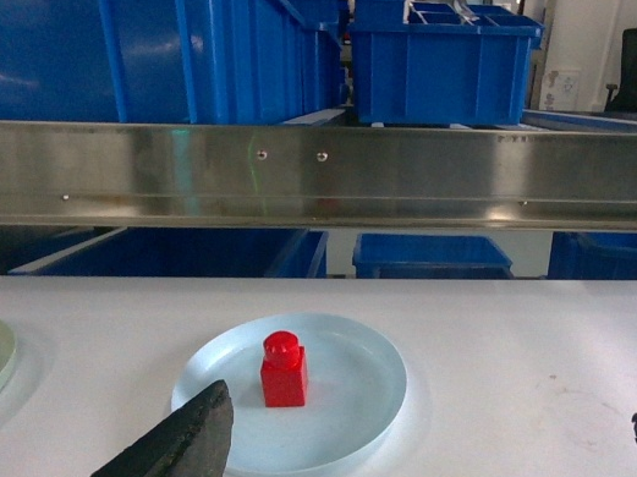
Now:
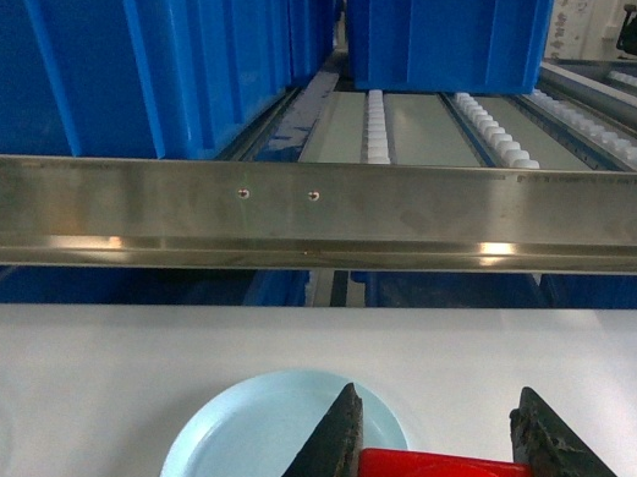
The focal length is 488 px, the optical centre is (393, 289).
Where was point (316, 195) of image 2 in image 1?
[324, 155]
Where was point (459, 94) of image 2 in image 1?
[452, 125]
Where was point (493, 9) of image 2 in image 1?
[478, 51]
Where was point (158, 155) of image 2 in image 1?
[191, 121]
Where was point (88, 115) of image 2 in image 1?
[137, 88]
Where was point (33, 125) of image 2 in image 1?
[91, 97]
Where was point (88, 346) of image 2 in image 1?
[116, 306]
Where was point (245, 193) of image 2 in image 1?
[263, 155]
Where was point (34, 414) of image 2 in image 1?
[67, 351]
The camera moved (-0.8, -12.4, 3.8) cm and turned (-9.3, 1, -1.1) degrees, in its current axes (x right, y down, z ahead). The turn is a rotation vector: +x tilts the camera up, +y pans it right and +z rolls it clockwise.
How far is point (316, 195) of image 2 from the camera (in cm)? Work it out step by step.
Same point in image 1: (324, 155)
Lens distortion: small
Corrected for the turn = (324, 155) rotated by (9.3, -1, 1.1) degrees = (314, 63)
Disparity in y = 63 - 195 = -132 px
Pixels from centre = 63 - 289 = -226 px
Depth = (focal length * move down - pixels from centre * move ahead) / disparity = (488 * (-12.4) - (-226) * 3.8) / (-132) = (-6051.2 - (-858.8)) / (-132) = -5192.4 / (-132) = 39.3 cm
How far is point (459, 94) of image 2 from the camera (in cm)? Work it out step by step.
Same point in image 1: (452, 125)
Lens distortion: small
Corrected for the turn = (452, 125) rotated by (9.3, -1, 1.1) degrees = (451, 33)
Disparity in y = 33 - 94 = -61 px
Pixels from centre = 33 - 289 = -256 px
Depth = (focal length * move down - pixels from centre * move ahead) / disparity = (488 * (-12.4) - (-256) * 3.8) / (-61) = (-6051.2 - (-972.8)) / (-61) = -5078.4 / (-61) = 83.3 cm
